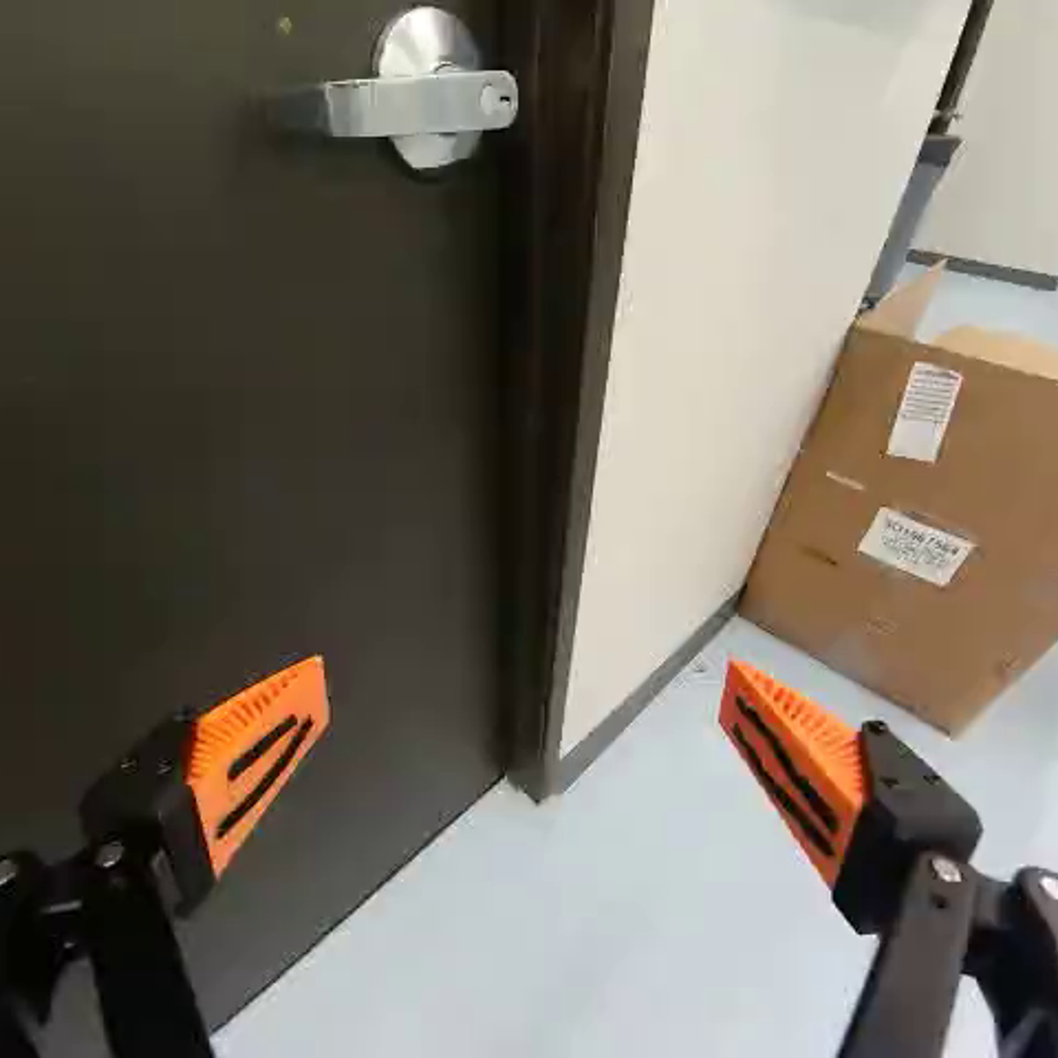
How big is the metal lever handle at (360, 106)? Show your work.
True span ≈ 13.6 cm
Opposite edges: (269, 111), (516, 99)
Span in pixels = √((516 - 269)² + (111 - 99)²) = 247 px
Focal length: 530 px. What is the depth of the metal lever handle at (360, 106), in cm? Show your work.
Depth = focal length · true span / span in pixels = 530 · 13.6 / 247 = 29.2 cm
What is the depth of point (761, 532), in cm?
106.9
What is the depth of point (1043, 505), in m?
0.749
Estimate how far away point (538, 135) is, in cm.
35.4
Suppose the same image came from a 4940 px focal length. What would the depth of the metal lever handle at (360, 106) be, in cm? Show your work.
Depth = focal length · true span / span in pixels = 4940 · 13.6 / 247 = 272.0 cm
